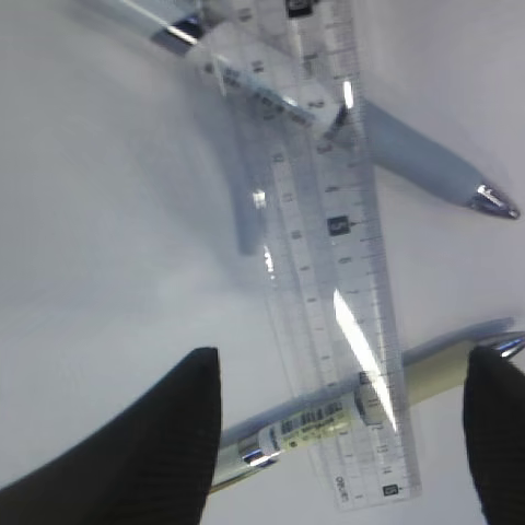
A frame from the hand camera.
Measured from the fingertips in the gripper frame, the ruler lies 1.3 cm left, 6.9 cm up and 1.7 cm forward.
